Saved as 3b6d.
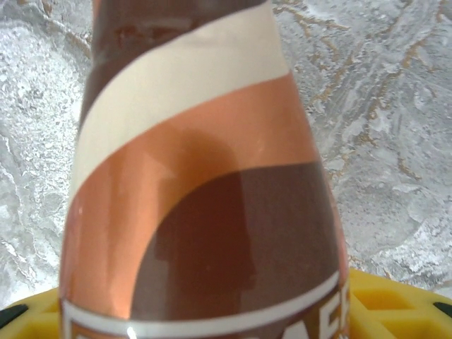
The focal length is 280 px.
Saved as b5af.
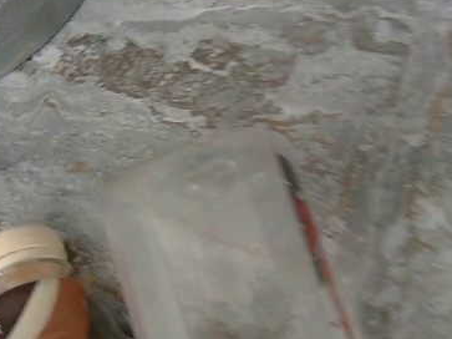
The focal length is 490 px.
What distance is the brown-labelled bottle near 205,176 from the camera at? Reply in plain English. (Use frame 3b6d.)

The image puts the brown-labelled bottle near 205,176 at a depth of 0.051 meters.

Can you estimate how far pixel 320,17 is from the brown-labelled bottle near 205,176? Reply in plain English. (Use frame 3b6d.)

The brown-labelled bottle near 205,176 and pixel 320,17 sit about 0.148 meters from each other.

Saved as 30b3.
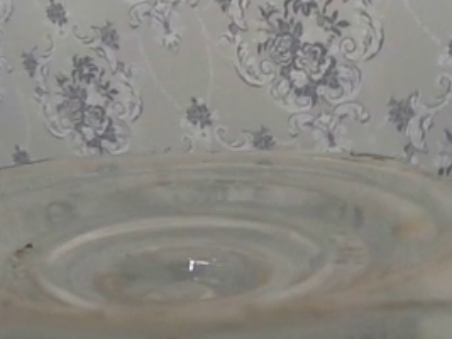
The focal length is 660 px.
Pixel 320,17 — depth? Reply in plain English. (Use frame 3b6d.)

Pixel 320,17 sits 0.155 meters from the camera.

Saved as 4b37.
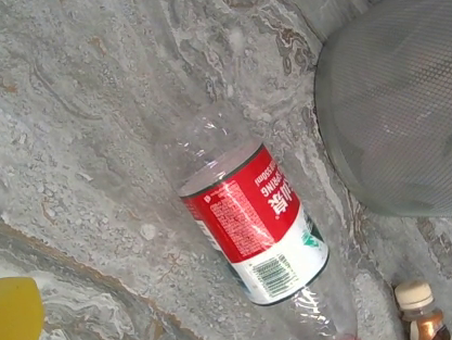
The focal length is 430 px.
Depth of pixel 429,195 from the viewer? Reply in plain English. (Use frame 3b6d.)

From where the picture was taken, pixel 429,195 is about 0.157 meters away.

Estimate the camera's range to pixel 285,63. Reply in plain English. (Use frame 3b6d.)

Measured from the camera, pixel 285,63 is 0.153 meters away.

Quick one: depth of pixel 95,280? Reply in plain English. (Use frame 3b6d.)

From where the picture was taken, pixel 95,280 is about 0.050 meters away.

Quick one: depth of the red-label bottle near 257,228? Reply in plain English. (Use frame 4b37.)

The red-label bottle near 257,228 lies at roughly 0.265 meters from the camera.

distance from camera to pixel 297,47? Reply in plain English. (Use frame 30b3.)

The camera sees pixel 297,47 at a depth of 0.267 meters.

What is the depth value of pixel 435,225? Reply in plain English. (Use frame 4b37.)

The depth of pixel 435,225 is 0.477 meters.

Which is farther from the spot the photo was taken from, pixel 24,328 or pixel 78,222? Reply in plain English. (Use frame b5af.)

Between pixel 24,328 and pixel 78,222, the greater distance from the camera belongs to pixel 78,222.

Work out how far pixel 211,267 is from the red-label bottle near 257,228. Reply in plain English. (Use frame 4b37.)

The 3D distance between pixel 211,267 and the red-label bottle near 257,228 comes to 0.061 meters.

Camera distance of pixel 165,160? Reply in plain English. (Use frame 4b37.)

The estimated depth of pixel 165,160 from the camera is 0.297 meters.

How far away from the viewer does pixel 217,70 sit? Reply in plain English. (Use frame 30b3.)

Measured from the camera, pixel 217,70 is 0.286 meters away.

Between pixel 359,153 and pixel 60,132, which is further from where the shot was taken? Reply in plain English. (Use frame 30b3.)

From the camera's viewpoint, the farther of pixel 60,132 and pixel 359,153 is pixel 60,132.

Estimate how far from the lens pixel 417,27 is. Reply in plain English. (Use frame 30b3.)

In camera coordinates, pixel 417,27 has a depth of 0.244 meters.

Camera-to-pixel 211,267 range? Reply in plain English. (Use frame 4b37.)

The depth at pixel 211,267 is 0.307 meters.

